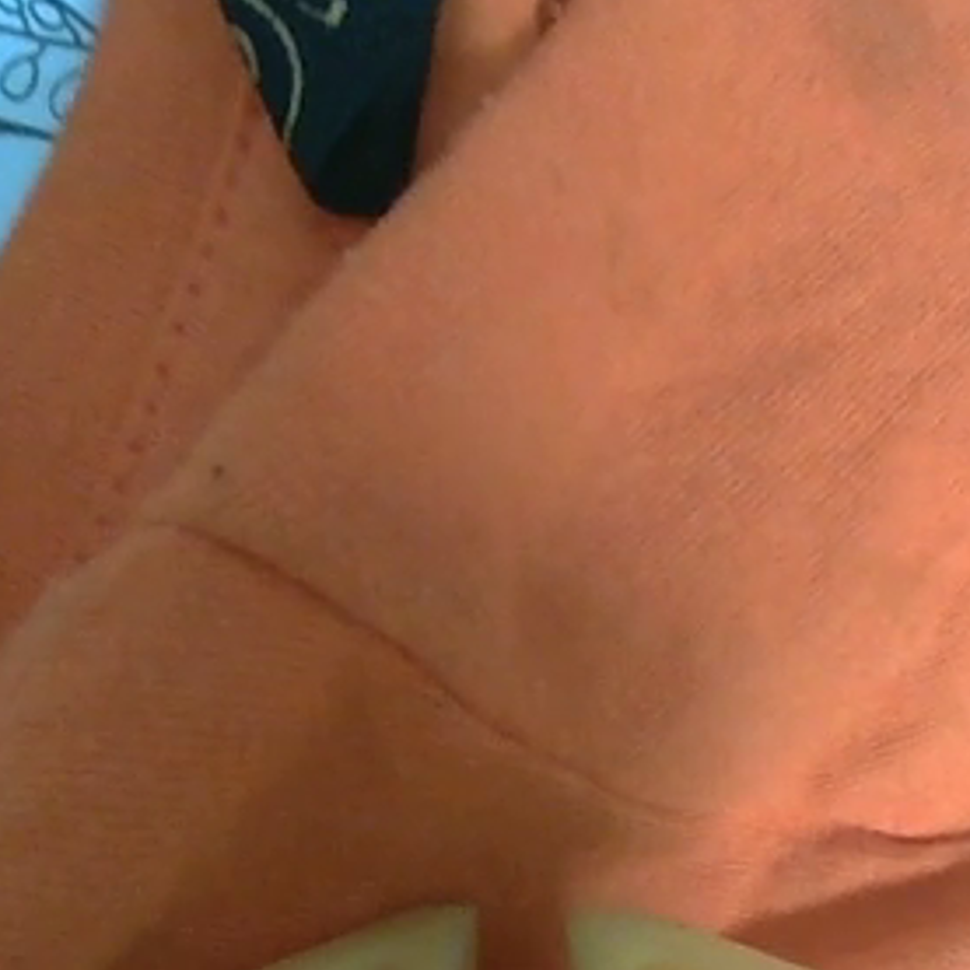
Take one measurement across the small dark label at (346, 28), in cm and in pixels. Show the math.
Real span ~ 1.3 cm
Endpoints: (223, 6), (430, 44)
Span in the image = sqrt((430 - 223)**2 + (44 - 6)**2) = 210 px
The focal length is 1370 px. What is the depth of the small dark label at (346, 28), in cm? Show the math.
Depth = focal length * real span / span in the image = 1370 * 1.3 / 210 = 8.5 cm
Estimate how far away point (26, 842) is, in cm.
7.0
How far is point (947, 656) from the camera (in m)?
0.101
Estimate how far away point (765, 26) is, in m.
0.095
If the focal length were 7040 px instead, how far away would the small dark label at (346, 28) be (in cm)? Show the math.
Depth = focal length * real span / span in the image = 7040 * 1.3 / 210 = 43.6 cm
